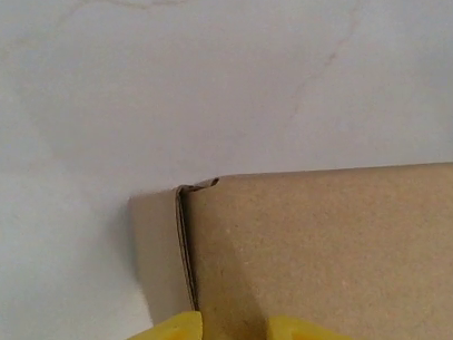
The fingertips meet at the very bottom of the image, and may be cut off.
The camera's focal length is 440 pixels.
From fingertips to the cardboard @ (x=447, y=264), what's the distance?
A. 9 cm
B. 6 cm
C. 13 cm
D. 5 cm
B. 6 cm
